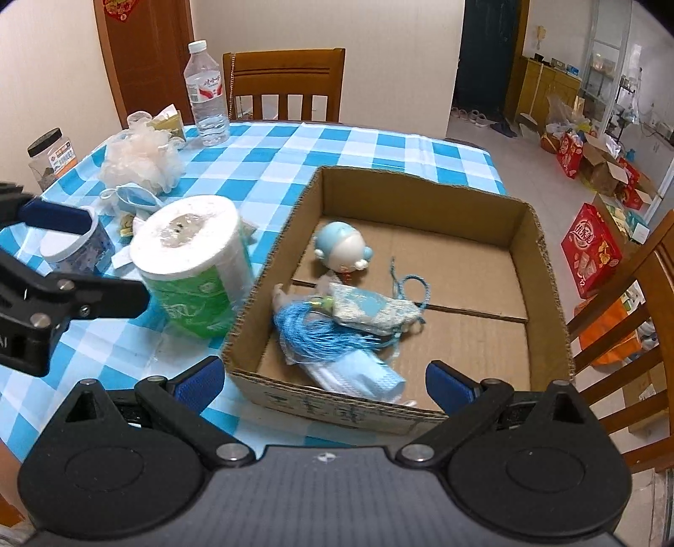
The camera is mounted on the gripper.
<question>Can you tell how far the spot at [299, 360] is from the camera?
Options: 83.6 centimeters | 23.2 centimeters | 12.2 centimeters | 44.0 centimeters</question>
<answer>23.2 centimeters</answer>
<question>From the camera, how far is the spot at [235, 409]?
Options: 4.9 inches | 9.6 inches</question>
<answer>9.6 inches</answer>
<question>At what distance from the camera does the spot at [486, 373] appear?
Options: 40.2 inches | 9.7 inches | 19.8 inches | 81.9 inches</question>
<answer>9.7 inches</answer>
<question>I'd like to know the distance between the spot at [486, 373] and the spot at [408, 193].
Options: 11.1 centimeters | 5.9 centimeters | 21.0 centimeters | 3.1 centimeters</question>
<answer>21.0 centimeters</answer>
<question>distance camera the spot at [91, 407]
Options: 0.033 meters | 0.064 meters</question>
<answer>0.064 meters</answer>
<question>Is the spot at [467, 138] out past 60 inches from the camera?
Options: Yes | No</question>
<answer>Yes</answer>
